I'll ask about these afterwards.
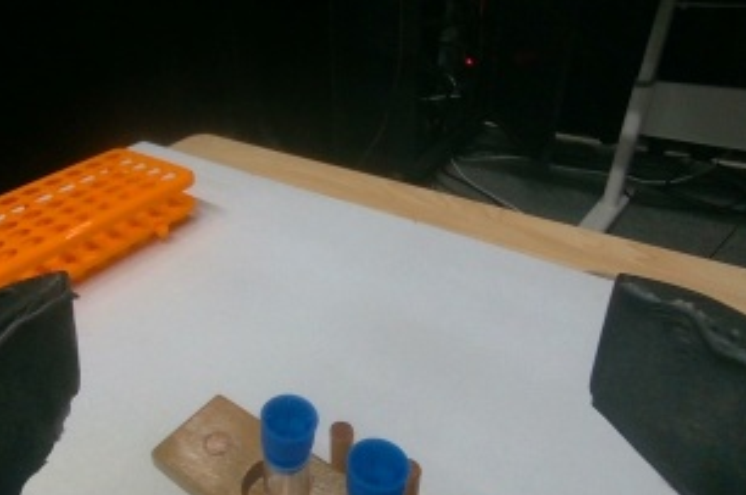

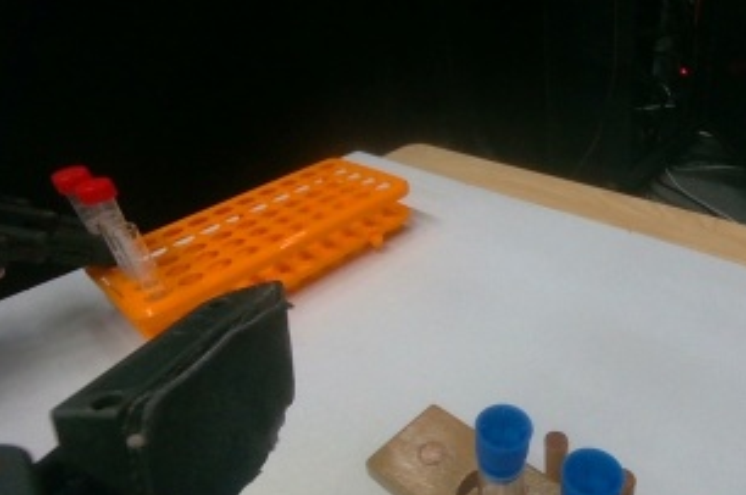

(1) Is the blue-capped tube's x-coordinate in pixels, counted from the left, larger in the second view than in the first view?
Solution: Yes
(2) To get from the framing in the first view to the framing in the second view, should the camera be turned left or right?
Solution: Left
